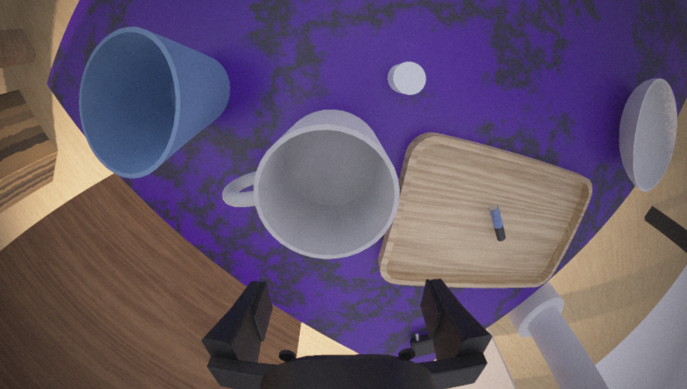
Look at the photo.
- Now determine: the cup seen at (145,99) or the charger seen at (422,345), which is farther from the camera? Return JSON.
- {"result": "charger"}
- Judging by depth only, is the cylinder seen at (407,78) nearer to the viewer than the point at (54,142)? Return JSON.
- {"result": true}
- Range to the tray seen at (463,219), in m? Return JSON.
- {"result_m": 0.25}
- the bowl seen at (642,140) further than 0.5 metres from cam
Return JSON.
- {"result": false}
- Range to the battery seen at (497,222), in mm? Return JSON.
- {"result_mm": 244}
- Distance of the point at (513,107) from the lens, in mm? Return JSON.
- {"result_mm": 210}
